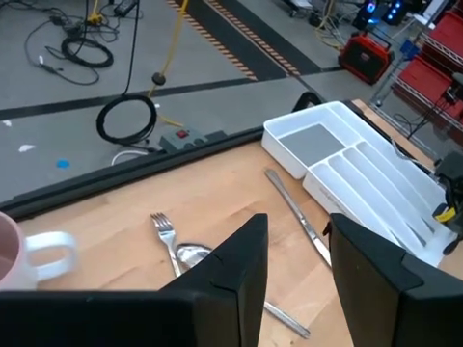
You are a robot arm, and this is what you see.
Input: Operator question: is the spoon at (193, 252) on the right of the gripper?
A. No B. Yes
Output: A.
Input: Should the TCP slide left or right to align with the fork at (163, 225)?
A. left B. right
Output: A.
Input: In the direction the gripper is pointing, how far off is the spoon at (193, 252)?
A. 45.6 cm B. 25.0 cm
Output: B.
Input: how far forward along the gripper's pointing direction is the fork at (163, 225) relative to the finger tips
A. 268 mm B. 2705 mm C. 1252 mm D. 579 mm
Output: A.
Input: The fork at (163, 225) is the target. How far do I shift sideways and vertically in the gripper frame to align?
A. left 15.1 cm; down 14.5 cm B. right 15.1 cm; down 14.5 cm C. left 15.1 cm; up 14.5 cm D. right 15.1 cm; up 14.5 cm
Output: A.
